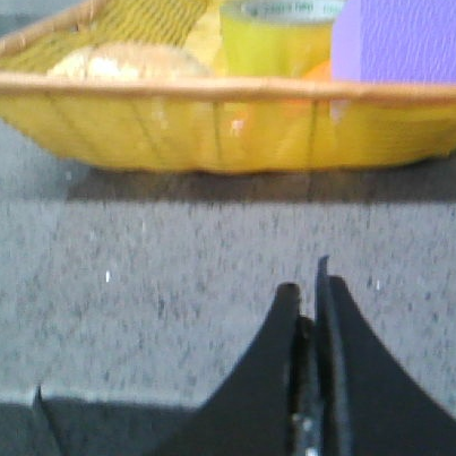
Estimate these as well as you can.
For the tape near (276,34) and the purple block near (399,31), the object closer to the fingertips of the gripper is the purple block.
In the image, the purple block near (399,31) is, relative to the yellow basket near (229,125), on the right.
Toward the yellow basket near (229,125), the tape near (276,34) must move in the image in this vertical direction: down.
